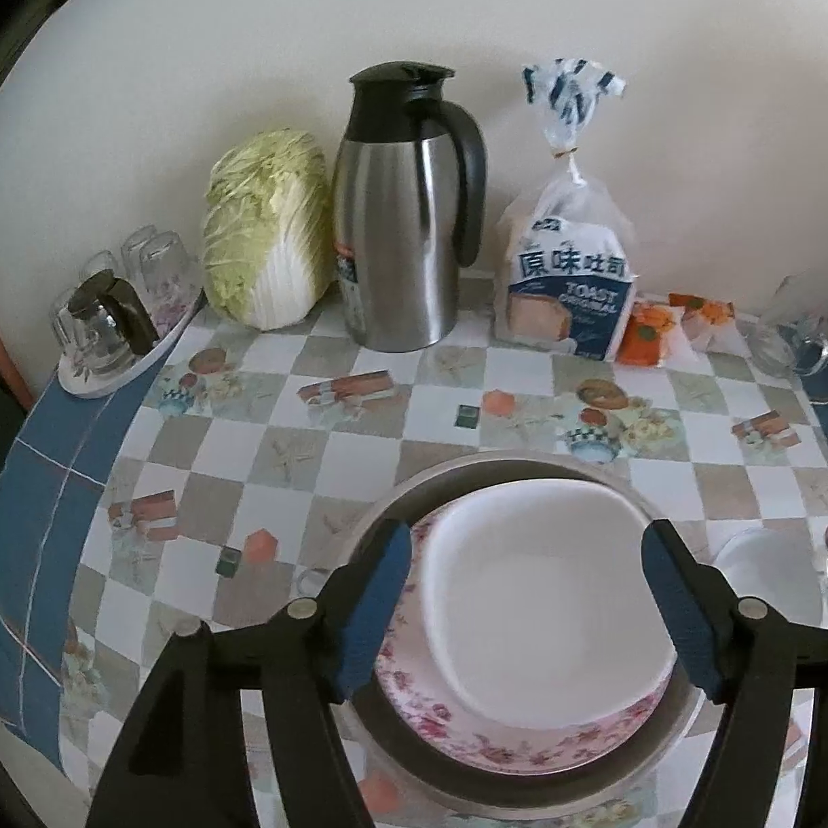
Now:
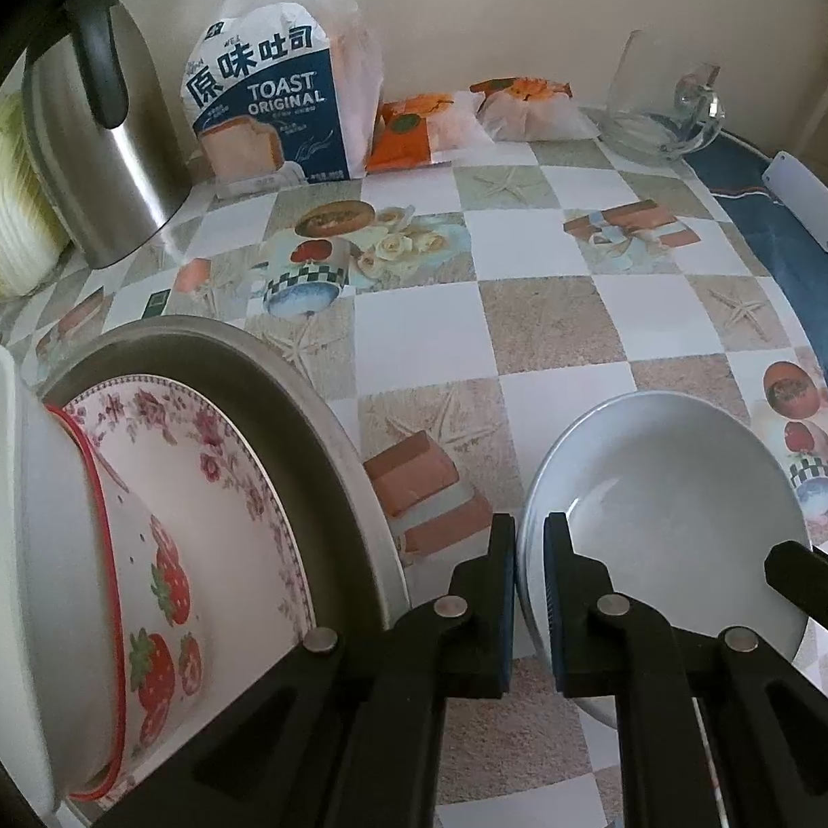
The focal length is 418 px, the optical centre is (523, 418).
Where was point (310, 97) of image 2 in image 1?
[607, 307]
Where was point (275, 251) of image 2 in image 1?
[566, 408]
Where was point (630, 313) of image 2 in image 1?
[763, 491]
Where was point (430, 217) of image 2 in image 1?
[662, 411]
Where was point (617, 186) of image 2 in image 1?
[758, 398]
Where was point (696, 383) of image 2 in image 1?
[791, 533]
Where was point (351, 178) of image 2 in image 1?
[604, 361]
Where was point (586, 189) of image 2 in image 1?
[742, 400]
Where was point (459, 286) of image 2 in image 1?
[683, 463]
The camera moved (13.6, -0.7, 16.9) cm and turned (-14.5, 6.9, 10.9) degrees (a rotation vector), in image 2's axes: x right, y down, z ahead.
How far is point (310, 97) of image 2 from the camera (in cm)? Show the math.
Match in image 1: (607, 307)
Lens distortion: too large to triangulate
Estimated depth ≈ 17.3 cm
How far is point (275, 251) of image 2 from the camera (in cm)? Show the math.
Match in image 1: (566, 408)
Lens distortion: too large to triangulate
Estimated depth ≈ 21.0 cm
